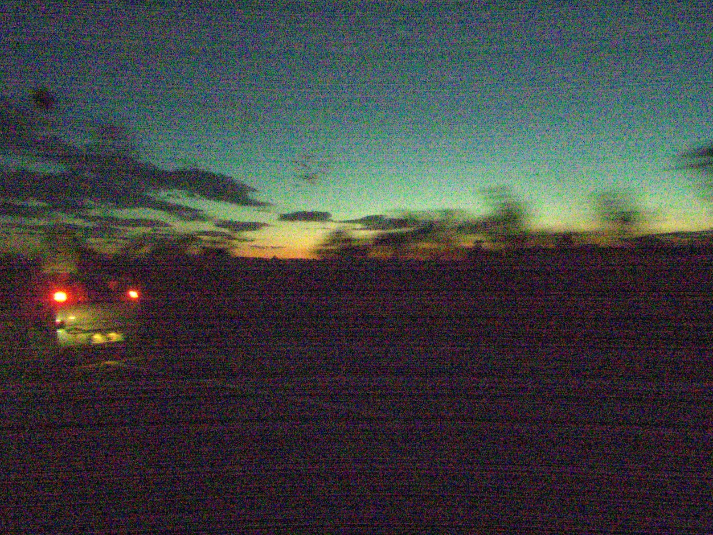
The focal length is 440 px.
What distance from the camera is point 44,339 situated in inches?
310

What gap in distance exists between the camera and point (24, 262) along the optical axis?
31354mm

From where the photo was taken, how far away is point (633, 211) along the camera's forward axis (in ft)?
48.6

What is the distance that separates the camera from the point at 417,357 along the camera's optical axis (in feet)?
27.5

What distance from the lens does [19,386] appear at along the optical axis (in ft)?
20.7

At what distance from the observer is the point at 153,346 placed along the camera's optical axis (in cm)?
854

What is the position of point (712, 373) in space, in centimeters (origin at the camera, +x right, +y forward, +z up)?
(576, 681, -165)

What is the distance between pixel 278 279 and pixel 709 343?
65.3 ft

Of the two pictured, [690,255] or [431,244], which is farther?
[431,244]

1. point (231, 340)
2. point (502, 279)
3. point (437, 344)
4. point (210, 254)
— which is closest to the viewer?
point (437, 344)

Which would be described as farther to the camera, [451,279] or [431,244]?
[431,244]

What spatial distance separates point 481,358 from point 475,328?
13.6ft

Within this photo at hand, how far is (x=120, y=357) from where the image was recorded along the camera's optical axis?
8.49 metres

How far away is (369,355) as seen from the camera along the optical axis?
8.78 m

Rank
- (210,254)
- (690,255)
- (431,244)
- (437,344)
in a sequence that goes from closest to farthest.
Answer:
(437,344)
(690,255)
(431,244)
(210,254)

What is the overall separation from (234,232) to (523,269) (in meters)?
17.7

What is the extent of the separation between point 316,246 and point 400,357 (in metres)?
14.9

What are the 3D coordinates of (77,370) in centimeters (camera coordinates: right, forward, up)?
(-454, 730, -162)

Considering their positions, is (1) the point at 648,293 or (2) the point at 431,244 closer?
(1) the point at 648,293

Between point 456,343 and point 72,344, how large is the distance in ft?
24.8

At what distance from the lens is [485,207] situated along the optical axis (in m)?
17.2

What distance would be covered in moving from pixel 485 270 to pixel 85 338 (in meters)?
13.8

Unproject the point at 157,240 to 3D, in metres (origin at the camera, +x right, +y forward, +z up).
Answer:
(-13.71, 30.80, 1.81)
